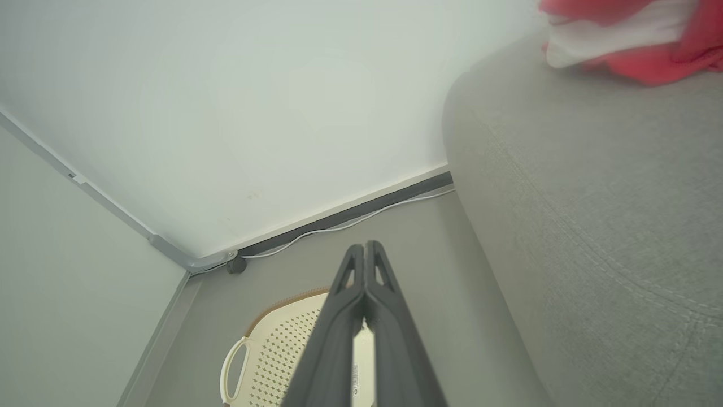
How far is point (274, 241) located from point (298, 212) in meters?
0.162

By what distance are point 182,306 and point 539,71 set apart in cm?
115.5

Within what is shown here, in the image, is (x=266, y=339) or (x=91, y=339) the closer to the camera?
(x=266, y=339)

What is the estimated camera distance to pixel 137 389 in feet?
2.468

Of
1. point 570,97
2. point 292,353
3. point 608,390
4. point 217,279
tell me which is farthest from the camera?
point 217,279

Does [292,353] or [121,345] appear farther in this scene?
[121,345]

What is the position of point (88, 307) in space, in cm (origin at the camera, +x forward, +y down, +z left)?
(71.0, 22.7, 70.9)

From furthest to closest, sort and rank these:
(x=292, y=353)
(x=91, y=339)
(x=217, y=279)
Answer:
(x=217, y=279)
(x=91, y=339)
(x=292, y=353)

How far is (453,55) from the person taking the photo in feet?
2.028

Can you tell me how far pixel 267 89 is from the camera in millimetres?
658

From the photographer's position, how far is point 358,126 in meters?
0.728

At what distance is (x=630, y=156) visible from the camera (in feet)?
0.659

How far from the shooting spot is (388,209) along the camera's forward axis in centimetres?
88.8

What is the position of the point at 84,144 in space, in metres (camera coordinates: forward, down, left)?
(0.732, -0.209, 0.739)

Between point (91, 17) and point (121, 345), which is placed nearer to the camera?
point (91, 17)

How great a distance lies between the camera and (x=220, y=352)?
0.770 m

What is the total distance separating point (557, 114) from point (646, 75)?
0.071 meters

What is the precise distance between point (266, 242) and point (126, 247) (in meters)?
0.419

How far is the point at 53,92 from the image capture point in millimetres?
636

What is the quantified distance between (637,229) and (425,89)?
591 mm

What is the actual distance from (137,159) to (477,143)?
87.8cm

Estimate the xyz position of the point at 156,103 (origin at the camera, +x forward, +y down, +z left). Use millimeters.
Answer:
(671, -291, 489)

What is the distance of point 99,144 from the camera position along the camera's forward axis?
734 mm
